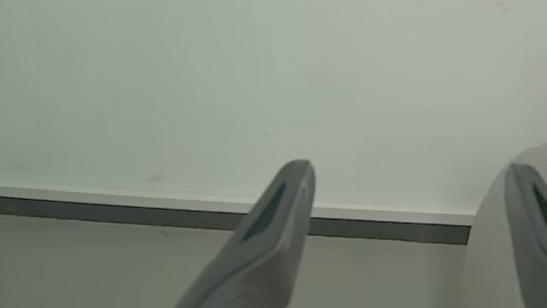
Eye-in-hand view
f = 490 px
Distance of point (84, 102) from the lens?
About 90.4 centimetres.
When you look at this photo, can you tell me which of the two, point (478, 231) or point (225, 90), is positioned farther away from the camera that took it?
Point (225, 90).
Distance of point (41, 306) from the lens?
About 84.2 centimetres.
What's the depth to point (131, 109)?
About 88.6 centimetres.
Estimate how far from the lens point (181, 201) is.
About 94.0 centimetres.
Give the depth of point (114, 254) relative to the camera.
About 92.9 centimetres.
